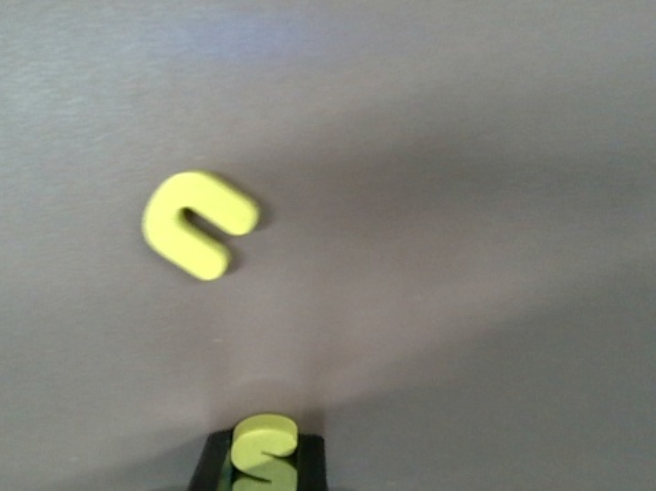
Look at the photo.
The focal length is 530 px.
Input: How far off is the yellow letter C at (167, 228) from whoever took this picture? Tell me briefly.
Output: 13.4 cm or so.
